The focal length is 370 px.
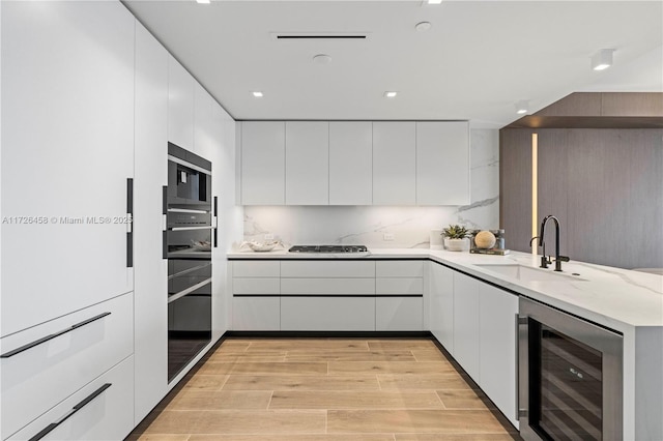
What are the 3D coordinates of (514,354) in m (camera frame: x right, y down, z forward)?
(0.94, 0.69, 1.90)

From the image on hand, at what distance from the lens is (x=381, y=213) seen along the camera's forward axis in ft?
14.2

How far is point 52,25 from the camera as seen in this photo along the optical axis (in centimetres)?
136

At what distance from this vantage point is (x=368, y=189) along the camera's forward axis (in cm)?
399

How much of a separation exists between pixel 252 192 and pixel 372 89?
1695 millimetres

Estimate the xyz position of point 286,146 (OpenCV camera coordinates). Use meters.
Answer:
(-0.48, -0.80, 3.97)

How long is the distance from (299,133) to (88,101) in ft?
8.33

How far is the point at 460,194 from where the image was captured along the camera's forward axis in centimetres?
404

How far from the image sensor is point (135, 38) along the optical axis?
1933mm

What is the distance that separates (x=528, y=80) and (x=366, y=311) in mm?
2457

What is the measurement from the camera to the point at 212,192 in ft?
10.6

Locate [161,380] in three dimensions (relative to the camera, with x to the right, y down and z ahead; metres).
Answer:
(-1.03, 0.97, 2.24)

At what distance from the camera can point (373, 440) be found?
198 cm

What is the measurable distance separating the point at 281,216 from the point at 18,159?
3.10m

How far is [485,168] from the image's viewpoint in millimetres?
4336

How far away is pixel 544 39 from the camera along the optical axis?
2.19m

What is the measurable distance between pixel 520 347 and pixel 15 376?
6.84 ft

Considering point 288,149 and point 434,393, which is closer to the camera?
point 434,393

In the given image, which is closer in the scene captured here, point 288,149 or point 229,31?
point 229,31

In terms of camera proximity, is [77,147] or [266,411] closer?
[77,147]

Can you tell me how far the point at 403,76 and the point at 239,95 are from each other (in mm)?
1401

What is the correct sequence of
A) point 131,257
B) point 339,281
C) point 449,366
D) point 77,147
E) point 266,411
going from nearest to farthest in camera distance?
point 77,147
point 131,257
point 266,411
point 449,366
point 339,281

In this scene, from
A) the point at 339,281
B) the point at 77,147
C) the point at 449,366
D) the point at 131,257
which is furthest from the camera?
the point at 339,281
